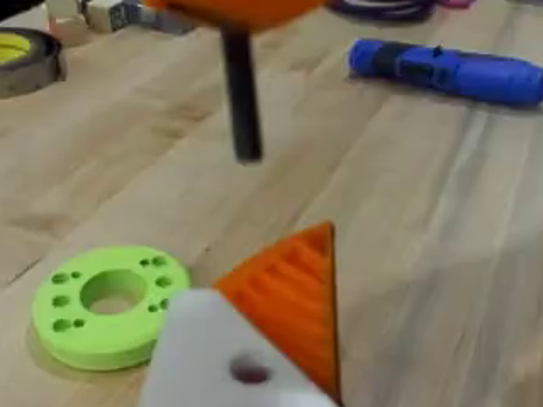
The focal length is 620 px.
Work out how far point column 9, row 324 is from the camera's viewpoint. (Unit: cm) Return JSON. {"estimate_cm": 37.7}
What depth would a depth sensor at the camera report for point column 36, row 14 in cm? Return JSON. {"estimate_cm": 77.2}
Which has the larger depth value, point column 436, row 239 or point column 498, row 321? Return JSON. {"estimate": "point column 436, row 239"}
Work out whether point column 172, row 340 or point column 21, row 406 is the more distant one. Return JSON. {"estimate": "point column 21, row 406"}
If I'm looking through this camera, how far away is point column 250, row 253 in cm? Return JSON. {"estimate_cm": 42.7}
